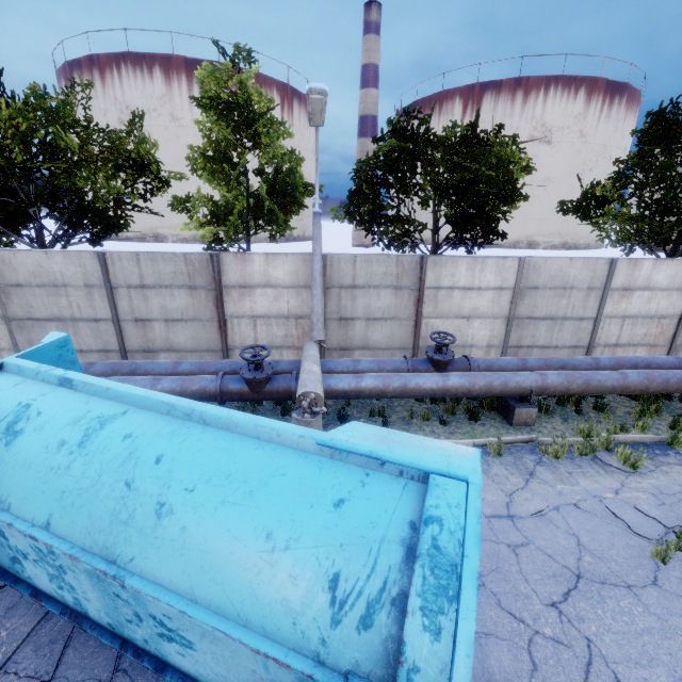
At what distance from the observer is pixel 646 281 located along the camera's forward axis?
1052 cm

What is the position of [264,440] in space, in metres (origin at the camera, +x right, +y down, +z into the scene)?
(-0.68, 0.89, 3.05)

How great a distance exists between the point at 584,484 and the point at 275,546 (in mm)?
6593

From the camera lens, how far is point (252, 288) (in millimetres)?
9672

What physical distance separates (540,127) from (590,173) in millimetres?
14544

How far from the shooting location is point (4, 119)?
8992mm

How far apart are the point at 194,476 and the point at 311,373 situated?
4.05 meters

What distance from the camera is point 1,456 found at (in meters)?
3.33

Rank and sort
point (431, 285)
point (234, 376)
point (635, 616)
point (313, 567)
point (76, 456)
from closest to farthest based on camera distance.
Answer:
1. point (313, 567)
2. point (76, 456)
3. point (635, 616)
4. point (234, 376)
5. point (431, 285)

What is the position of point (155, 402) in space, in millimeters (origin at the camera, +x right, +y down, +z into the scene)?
(-1910, 629, 3502)

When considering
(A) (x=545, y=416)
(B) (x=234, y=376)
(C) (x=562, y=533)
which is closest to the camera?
(C) (x=562, y=533)

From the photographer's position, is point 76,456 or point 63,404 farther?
point 63,404

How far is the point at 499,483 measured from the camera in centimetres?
641

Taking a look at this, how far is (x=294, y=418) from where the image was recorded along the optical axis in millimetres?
5785

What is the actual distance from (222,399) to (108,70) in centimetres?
7923

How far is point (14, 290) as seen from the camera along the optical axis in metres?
9.11

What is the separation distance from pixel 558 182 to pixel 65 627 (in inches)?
3411

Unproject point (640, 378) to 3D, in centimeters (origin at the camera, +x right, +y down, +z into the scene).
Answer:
(715, 90, 813)

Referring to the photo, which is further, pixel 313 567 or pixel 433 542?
pixel 313 567

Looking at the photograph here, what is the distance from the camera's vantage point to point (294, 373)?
299 inches

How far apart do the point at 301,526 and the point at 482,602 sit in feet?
11.5

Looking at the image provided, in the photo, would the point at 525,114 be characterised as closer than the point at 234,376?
No

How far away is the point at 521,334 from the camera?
10.8 metres
